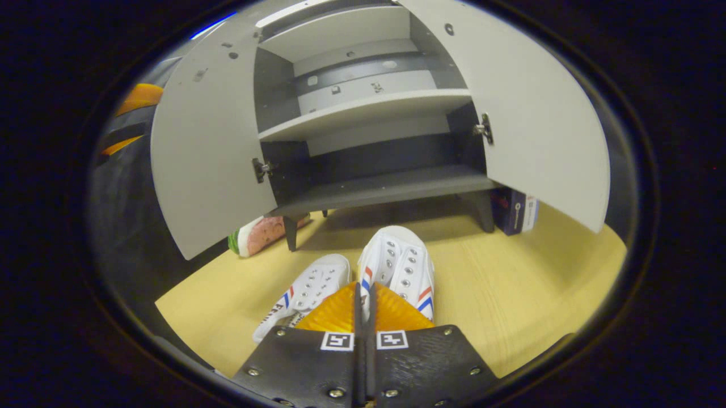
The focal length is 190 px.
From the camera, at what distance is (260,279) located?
0.34 meters

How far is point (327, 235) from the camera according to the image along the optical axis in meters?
0.49

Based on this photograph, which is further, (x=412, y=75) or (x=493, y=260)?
(x=412, y=75)

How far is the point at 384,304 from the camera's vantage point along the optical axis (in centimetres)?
10.7

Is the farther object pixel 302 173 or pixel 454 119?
pixel 302 173

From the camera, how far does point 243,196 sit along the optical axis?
0.29 meters

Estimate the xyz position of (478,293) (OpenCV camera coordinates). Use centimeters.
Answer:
(16.4, 13.8, 19.4)

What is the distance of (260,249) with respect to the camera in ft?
1.52

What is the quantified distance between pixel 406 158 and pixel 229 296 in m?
0.66

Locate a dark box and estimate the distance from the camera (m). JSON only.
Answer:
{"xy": [515, 209], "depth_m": 0.272}

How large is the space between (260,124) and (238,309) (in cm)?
48.4

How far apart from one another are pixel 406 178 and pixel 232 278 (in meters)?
0.54

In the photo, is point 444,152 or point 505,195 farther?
point 444,152

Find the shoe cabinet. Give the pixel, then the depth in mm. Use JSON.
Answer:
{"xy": [385, 190], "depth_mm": 354}

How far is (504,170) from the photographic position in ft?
0.76

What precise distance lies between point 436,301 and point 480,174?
0.30 meters

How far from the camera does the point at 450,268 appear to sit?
0.26 m

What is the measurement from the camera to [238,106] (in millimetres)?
262

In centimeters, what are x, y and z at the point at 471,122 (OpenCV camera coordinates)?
(23.6, -21.5, 30.3)
